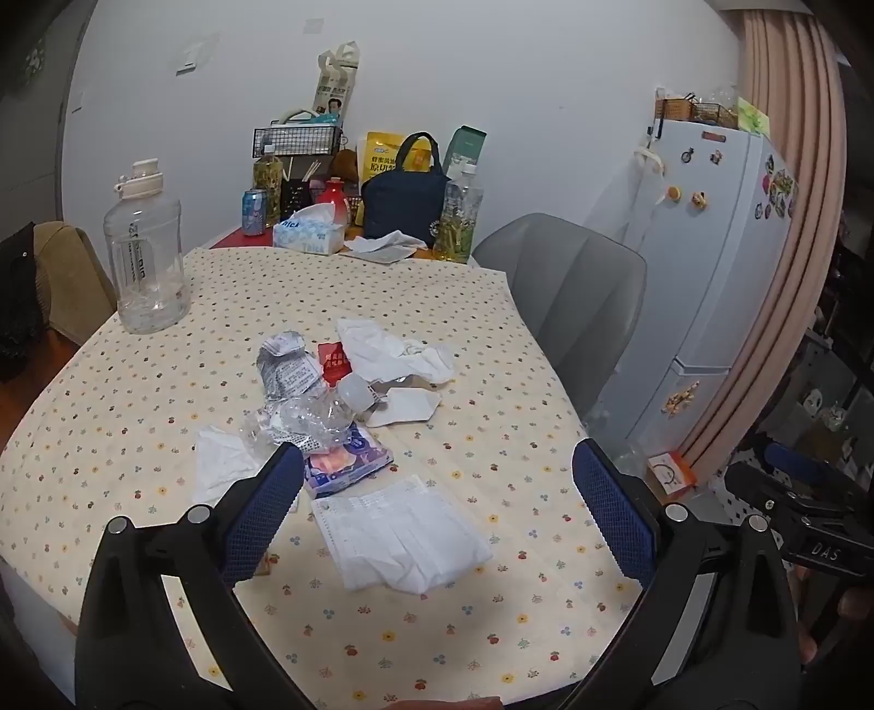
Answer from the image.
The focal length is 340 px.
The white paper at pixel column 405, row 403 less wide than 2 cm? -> No.
